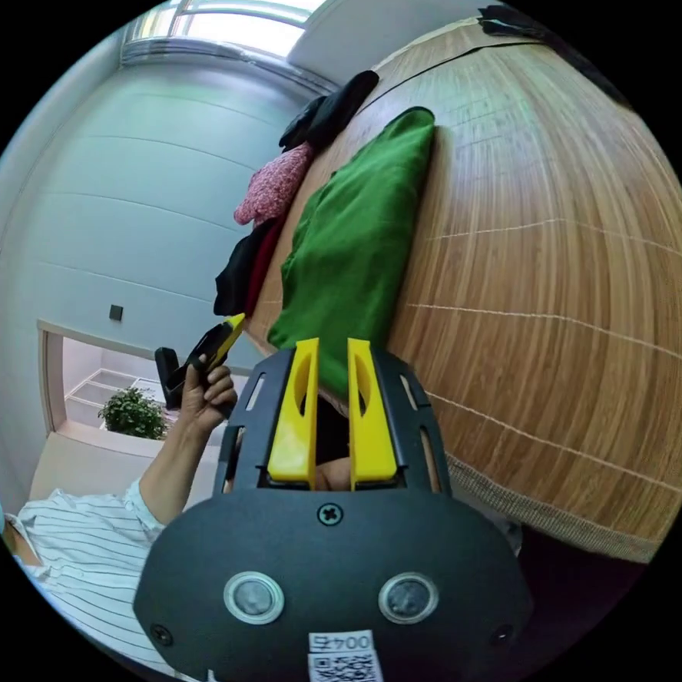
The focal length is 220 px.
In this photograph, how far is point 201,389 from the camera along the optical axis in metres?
0.279

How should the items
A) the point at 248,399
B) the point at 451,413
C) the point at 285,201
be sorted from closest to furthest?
the point at 248,399, the point at 451,413, the point at 285,201

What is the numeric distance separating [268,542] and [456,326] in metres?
0.182

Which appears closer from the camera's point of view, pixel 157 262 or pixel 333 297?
pixel 333 297

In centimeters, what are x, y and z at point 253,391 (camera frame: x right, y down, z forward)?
(-3.7, 2.1, 8.6)

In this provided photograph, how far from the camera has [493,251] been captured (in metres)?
0.146

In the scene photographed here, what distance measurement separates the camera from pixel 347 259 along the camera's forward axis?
255mm

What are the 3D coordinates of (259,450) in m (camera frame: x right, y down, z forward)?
(-0.027, 0.036, 0.063)

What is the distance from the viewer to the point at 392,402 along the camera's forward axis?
0.081m

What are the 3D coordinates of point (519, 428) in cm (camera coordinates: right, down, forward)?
(11.6, 5.4, 10.3)

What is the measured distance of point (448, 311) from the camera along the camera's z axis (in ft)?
0.569

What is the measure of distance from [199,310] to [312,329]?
5.361ft

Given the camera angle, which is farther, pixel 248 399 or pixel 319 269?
pixel 319 269

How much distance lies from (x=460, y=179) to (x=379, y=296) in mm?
170

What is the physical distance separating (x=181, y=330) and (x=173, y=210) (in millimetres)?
986

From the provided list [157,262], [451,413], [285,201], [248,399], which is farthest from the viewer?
[157,262]

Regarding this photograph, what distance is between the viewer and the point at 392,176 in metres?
0.205

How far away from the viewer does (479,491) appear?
4.17 inches

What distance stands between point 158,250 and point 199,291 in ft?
1.593

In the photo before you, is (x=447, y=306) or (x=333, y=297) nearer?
(x=447, y=306)

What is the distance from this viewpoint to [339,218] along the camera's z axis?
29.0 cm

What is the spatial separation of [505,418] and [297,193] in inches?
38.91

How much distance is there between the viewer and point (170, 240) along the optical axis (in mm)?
1258
